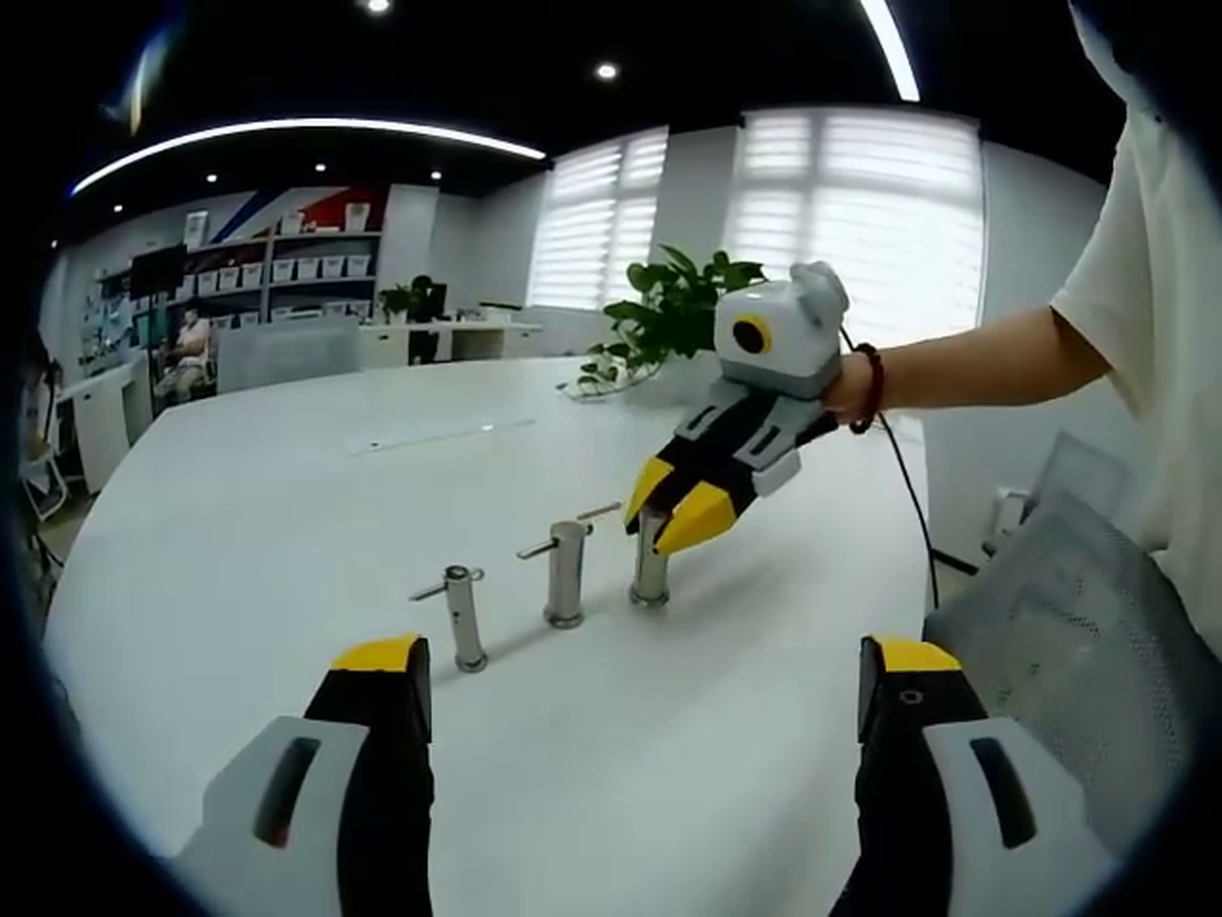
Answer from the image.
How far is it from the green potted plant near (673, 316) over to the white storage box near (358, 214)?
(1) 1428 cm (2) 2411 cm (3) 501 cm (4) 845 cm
3
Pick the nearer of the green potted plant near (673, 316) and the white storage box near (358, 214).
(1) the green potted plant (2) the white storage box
1
